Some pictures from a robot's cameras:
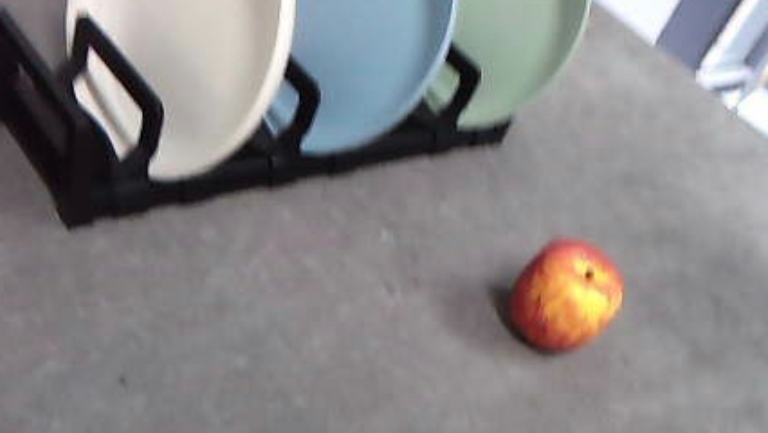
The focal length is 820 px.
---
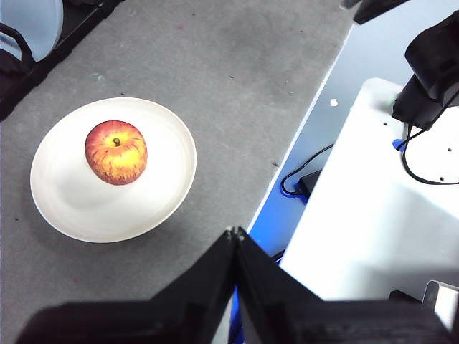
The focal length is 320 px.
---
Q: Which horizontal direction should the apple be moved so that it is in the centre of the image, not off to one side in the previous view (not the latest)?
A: Left
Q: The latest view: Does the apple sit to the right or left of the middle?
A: Left
